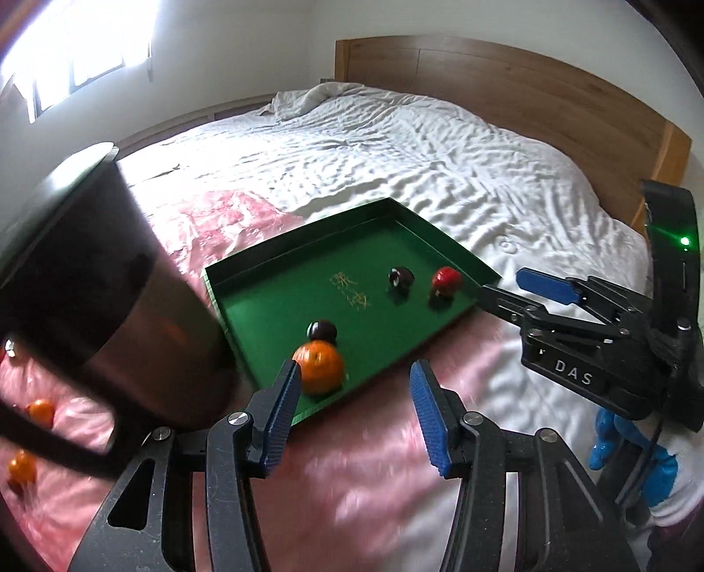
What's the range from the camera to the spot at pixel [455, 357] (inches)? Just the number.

9.8

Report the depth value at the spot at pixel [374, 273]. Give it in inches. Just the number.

13.5

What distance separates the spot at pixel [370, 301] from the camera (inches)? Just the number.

12.2

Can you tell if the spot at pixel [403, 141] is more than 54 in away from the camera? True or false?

false

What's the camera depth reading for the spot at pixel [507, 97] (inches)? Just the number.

27.2

